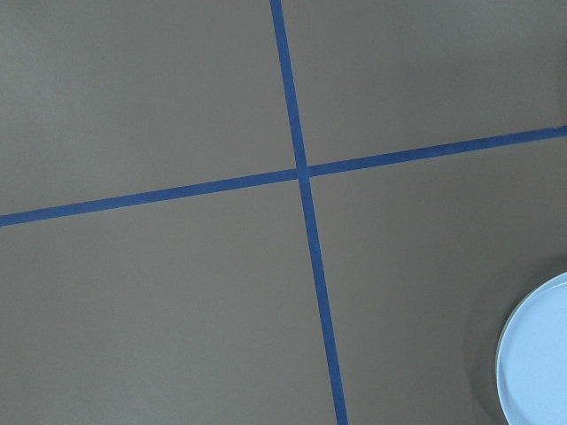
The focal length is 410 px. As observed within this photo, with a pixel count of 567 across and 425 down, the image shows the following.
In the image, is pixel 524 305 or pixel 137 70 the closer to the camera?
pixel 524 305

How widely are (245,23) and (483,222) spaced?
0.928ft

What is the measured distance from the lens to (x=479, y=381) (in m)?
0.37

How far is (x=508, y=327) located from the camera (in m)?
0.35

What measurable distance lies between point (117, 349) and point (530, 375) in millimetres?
372

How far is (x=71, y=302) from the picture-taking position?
378 millimetres

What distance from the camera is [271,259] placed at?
0.38 metres

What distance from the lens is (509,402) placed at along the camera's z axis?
36.3cm

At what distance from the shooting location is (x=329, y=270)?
0.38 meters

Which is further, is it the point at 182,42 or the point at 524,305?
the point at 182,42

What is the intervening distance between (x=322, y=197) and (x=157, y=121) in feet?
0.55

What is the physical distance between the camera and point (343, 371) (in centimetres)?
37.3

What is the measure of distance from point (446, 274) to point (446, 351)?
69 millimetres

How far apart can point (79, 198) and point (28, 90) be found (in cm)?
11.2

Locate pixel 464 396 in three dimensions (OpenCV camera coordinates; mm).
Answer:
(163, 164, 371)

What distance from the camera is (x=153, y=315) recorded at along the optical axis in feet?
1.24

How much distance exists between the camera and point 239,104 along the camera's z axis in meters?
0.38

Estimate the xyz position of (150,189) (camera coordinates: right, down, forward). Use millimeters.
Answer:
(-123, -24, 378)

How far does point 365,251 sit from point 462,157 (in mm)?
122

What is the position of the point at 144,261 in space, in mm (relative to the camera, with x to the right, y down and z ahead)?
(-127, 43, 377)
